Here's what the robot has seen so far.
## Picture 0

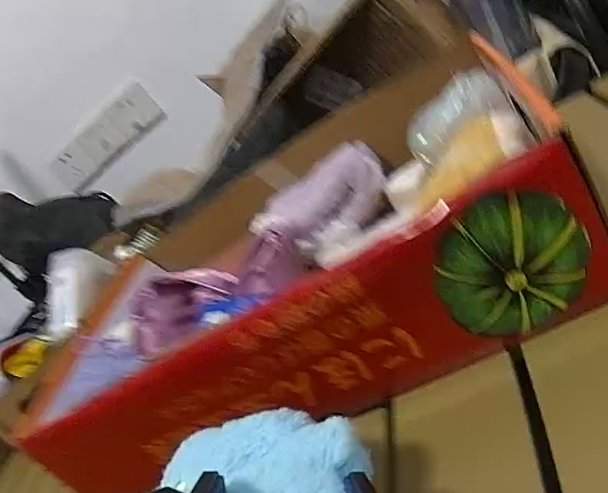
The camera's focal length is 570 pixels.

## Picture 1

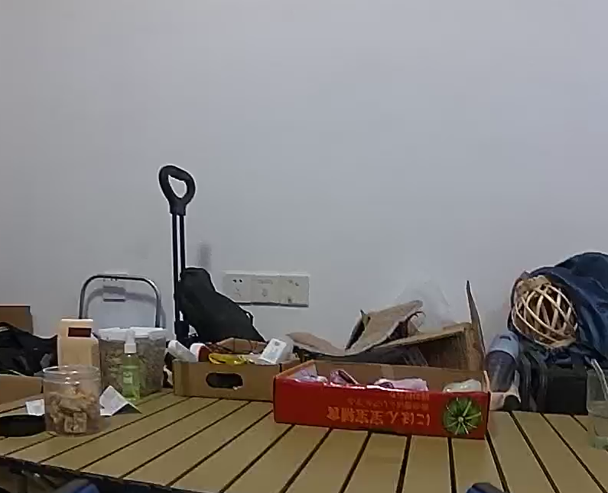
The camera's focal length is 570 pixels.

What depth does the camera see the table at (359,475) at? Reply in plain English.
About 60.8cm from the camera.
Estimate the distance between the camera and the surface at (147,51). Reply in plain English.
Estimated at 181.6cm.
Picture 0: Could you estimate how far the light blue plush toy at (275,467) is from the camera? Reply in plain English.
It's about 14.8cm away.
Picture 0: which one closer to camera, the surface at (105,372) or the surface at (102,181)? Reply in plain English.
The surface at (105,372) sits closer.
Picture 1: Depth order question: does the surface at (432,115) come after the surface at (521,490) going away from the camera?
yes
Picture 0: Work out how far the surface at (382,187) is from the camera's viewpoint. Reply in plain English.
Its depth is about 36.8cm.
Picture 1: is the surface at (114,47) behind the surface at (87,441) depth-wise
yes
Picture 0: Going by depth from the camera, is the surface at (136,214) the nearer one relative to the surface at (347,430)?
no
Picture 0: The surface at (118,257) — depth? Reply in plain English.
Depth: 70.1cm.
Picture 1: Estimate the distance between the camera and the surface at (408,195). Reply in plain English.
Somewhere near 160.5cm.
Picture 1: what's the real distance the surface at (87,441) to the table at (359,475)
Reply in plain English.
Best guess: 36.4cm.
